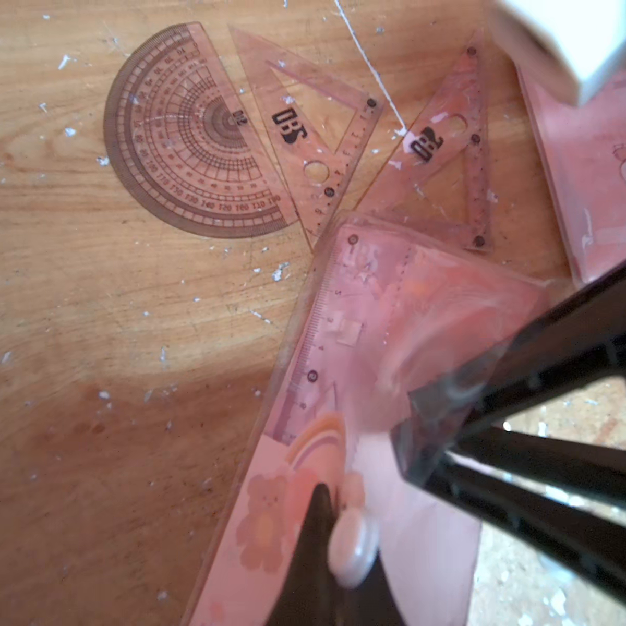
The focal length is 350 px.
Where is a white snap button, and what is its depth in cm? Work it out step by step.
Position in the image: (351, 547)
Opposite edges: (349, 588), (356, 507)
Size in the image = sqrt((356 - 349)**2 + (588 - 507)**2) = 81 px
True size ~ 1.7 cm
Distance = focal length * true size / size in the image = 350 * 1.7 / 81 = 7.3 cm
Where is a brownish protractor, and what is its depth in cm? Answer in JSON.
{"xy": [184, 141], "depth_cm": 14.5}
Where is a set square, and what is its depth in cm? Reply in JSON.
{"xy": [310, 135], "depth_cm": 15.4}
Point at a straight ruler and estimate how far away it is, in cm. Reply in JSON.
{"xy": [319, 346], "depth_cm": 13.3}
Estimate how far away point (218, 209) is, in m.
0.140
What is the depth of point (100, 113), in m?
0.143
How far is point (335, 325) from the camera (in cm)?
13.5
